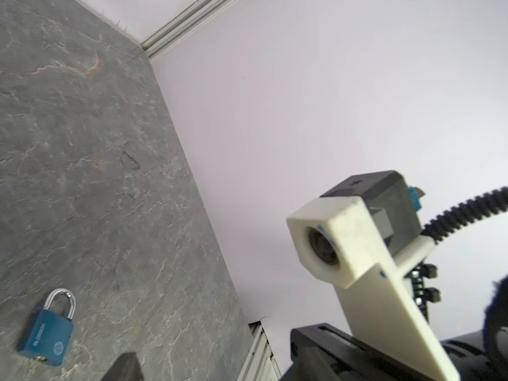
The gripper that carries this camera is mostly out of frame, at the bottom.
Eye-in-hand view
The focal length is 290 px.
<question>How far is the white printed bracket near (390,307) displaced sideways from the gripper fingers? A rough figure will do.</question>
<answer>Right by 8 centimeters.</answer>
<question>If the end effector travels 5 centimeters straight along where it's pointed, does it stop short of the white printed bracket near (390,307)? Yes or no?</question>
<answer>No.</answer>
